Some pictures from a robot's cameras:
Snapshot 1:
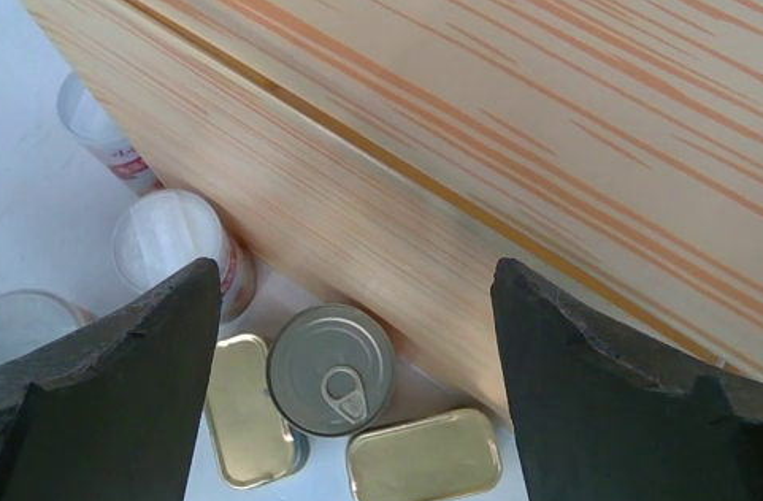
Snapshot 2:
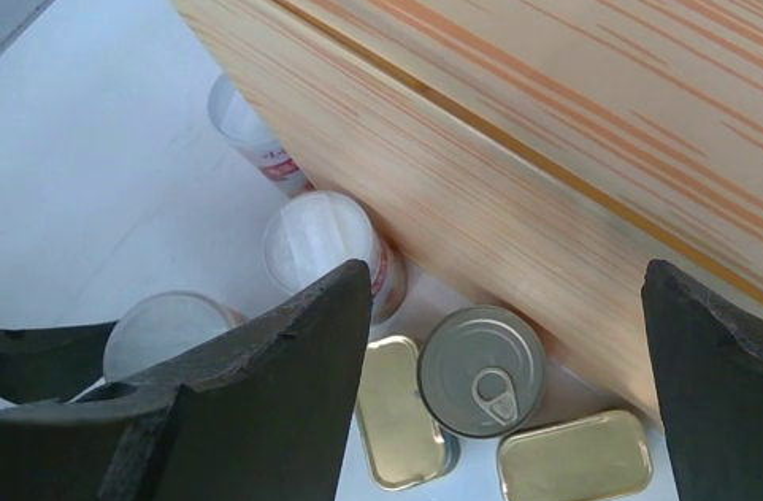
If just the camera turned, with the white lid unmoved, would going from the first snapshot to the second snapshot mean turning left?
yes
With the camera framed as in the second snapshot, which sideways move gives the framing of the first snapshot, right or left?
right
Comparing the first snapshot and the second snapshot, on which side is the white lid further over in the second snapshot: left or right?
right
